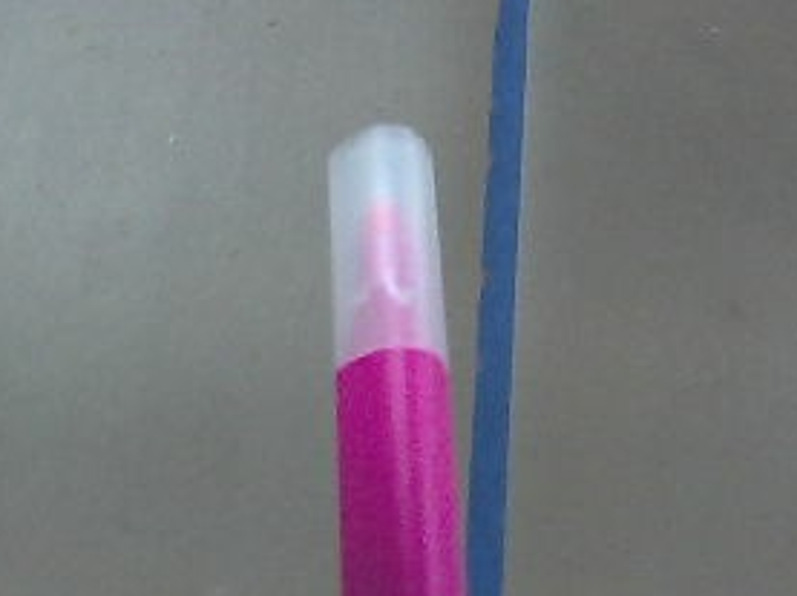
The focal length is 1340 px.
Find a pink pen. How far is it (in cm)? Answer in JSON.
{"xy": [401, 522], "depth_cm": 15.7}
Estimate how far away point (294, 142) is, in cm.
38.3
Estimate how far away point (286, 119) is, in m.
0.386
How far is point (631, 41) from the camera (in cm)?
40.0
